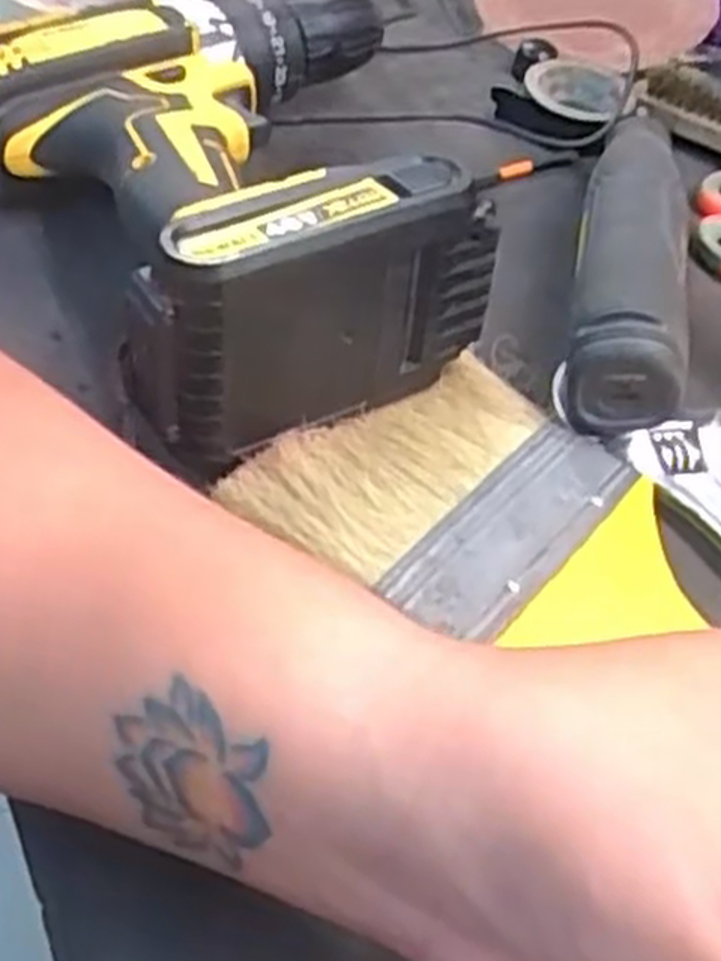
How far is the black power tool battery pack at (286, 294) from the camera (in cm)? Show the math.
Opposite edges: (124, 375), (498, 227)
Physical span across the view ≈ 12.1 cm
Apparent span = √((498 − 124)² + (375 − 227)²) = 402 px
Focal length ≈ 1110 px
Depth = focal length × physical span / apparent span = 1110 × 12.1 / 402 = 33.4 cm
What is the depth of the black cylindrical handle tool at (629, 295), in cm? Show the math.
Opposite edges: (659, 124), (608, 438)
Physical span across the view ≈ 11.4 cm
Apparent span = √((659 − 608)² + (438 − 124)²) = 318 px
Depth = focal length × physical span / apparent span = 1110 × 11.4 / 318 = 39.8 cm
